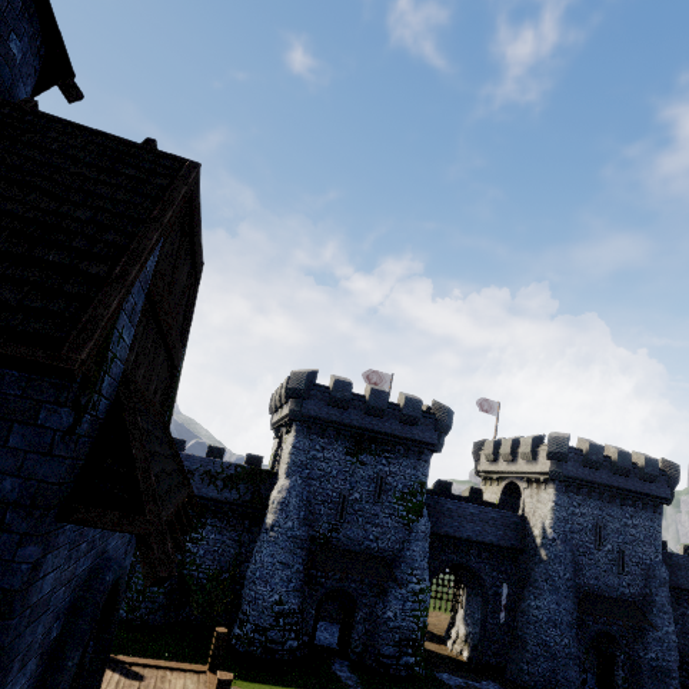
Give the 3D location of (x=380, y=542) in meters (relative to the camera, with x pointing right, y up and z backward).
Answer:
(2.32, -13.03, -29.07)

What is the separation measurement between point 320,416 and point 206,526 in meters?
10.6

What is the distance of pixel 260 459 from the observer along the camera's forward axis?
34.8 metres

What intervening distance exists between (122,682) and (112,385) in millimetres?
10677

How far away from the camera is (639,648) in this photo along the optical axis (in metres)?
31.8

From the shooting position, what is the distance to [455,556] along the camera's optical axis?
1321 inches

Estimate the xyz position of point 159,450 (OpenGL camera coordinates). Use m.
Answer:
(-2.59, -1.50, -6.14)

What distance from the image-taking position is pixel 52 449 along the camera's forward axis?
320 centimetres

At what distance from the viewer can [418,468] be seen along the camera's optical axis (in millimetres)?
31103

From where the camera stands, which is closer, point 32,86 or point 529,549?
point 32,86

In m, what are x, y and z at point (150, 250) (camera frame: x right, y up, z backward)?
(-1.87, 0.88, -4.39)

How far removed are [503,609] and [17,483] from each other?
1478 inches

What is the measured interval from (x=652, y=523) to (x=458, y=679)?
19488mm

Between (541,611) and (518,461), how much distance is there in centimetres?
1120

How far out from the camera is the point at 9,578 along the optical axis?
2.92m

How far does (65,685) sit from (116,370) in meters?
3.19

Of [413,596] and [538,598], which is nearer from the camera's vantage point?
[413,596]

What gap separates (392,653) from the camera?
26716 mm

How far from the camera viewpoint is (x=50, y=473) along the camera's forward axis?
316cm

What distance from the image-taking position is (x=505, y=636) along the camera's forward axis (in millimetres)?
33045

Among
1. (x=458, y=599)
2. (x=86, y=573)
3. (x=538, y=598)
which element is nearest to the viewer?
(x=86, y=573)

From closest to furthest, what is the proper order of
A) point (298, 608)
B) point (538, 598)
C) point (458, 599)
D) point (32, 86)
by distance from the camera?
point (32, 86)
point (298, 608)
point (538, 598)
point (458, 599)

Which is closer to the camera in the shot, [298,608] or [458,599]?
[298,608]
